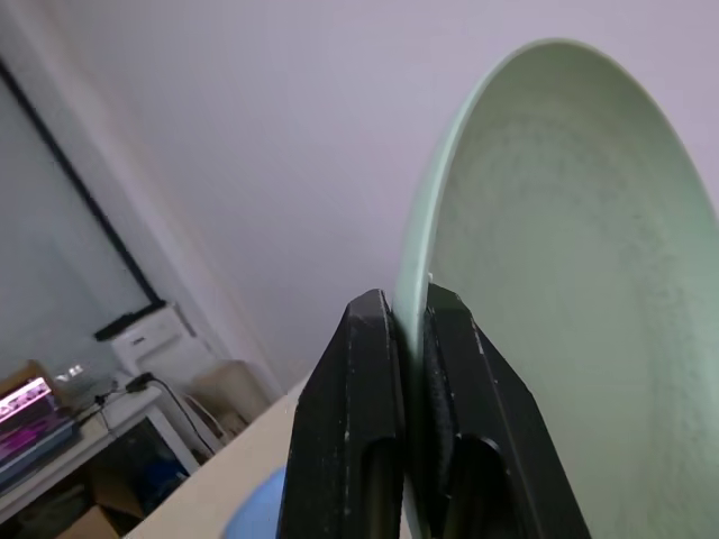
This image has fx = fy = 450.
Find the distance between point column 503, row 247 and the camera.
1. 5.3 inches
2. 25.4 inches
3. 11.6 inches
1
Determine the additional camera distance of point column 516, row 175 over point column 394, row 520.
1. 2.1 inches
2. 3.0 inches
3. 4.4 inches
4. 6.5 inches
2
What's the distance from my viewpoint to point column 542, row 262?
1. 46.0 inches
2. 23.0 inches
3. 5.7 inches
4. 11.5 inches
3
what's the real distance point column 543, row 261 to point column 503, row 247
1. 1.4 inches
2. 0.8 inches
2
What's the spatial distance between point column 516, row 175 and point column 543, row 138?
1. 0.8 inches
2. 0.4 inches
1
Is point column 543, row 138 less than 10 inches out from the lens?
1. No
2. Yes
2
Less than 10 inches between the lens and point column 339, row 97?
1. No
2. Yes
1
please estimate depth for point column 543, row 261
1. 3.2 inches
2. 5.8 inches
2
